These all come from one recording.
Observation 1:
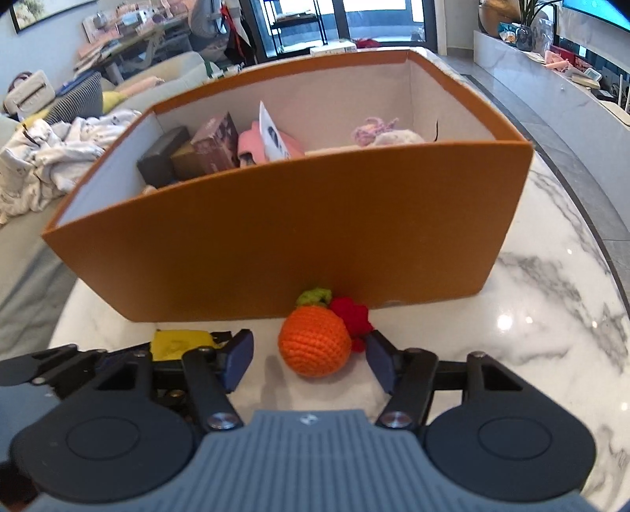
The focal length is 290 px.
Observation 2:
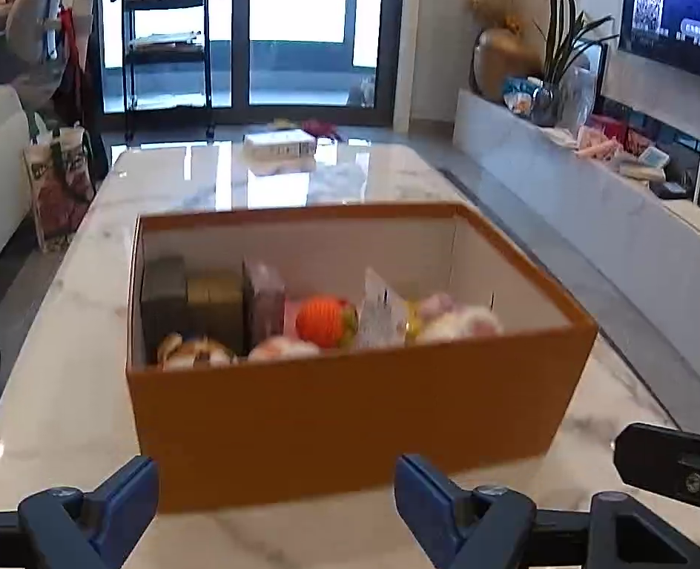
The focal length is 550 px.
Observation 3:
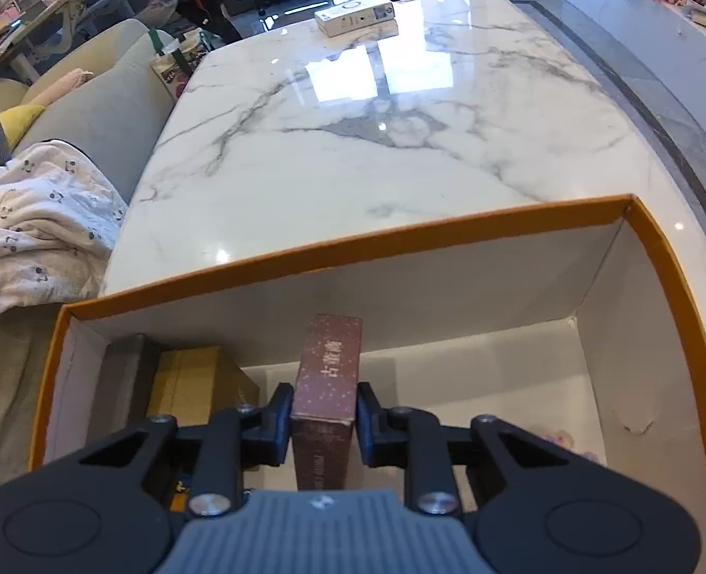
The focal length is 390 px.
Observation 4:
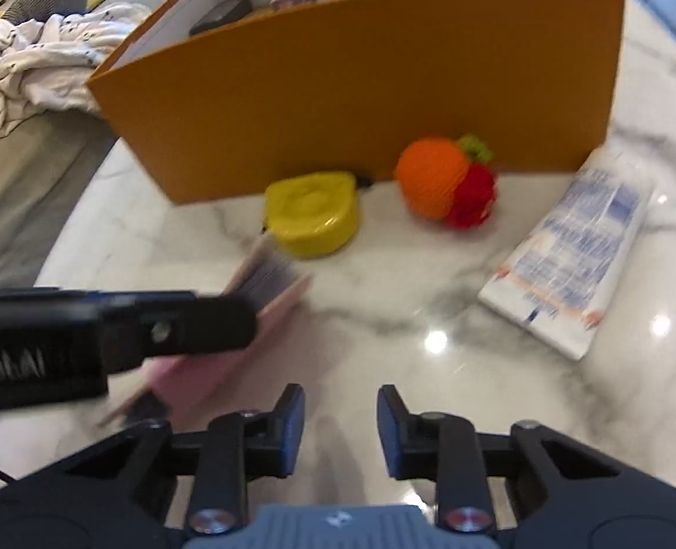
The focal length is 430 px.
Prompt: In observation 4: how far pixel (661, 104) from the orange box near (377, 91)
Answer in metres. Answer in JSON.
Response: {"result_m": 0.231}

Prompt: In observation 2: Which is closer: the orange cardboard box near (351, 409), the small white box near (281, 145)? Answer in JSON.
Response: {"result": "orange cardboard box"}

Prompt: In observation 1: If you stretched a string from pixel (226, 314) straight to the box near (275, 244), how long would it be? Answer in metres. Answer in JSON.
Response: {"result_m": 0.087}

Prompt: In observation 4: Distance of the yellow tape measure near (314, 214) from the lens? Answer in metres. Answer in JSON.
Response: {"result_m": 0.235}

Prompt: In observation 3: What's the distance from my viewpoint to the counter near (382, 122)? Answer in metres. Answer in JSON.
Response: {"result_m": 0.368}

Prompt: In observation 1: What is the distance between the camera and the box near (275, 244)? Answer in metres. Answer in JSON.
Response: {"result_m": 0.140}

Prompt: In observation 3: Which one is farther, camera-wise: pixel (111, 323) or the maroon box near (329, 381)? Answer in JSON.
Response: {"result": "pixel (111, 323)"}

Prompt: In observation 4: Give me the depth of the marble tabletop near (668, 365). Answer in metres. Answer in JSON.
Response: {"result_m": 0.156}

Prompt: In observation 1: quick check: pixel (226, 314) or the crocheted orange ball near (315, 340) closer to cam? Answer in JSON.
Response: {"result": "crocheted orange ball near (315, 340)"}

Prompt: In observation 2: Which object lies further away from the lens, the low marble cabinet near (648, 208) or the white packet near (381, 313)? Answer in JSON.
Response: {"result": "low marble cabinet"}

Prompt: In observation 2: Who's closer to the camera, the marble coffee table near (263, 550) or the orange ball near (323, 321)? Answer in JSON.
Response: {"result": "marble coffee table"}

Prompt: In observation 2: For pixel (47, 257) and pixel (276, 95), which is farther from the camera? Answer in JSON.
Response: {"result": "pixel (276, 95)"}

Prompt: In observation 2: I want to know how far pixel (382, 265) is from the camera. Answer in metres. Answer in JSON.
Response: {"result_m": 0.517}

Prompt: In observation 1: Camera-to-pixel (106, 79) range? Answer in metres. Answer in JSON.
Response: {"result_m": 1.298}

